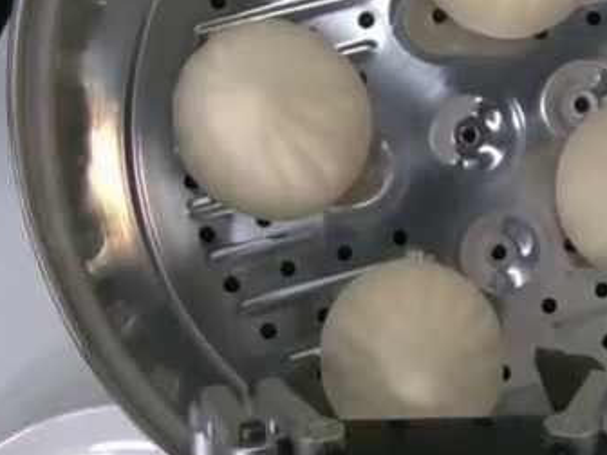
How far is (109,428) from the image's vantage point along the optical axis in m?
0.40

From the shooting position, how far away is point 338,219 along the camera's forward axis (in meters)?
0.25

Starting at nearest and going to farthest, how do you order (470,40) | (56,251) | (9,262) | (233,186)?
(56,251), (233,186), (470,40), (9,262)

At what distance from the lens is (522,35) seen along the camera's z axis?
0.23 metres

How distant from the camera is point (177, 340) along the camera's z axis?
244 millimetres

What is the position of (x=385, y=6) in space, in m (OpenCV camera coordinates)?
(0.035, -0.094, 0.252)

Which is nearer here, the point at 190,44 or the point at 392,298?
the point at 392,298

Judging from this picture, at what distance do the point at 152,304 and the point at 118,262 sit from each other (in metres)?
0.02

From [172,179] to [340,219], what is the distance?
0.233ft

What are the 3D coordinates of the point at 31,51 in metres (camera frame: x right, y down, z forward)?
(-0.079, -0.052, 0.195)

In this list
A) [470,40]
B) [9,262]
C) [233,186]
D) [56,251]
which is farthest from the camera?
[9,262]

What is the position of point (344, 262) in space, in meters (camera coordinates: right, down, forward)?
(0.018, 0.015, 0.254)

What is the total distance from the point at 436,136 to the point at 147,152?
0.390ft

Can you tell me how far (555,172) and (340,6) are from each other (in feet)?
0.38

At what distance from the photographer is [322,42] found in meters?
0.22

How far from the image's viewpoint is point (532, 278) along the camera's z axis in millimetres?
237

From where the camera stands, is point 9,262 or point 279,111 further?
point 9,262

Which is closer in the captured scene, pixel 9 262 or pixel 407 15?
pixel 407 15

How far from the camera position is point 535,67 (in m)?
0.24

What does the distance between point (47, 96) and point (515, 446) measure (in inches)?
6.76

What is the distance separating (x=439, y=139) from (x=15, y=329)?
12.74 inches

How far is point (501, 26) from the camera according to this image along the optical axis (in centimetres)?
22.6

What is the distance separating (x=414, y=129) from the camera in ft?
0.82
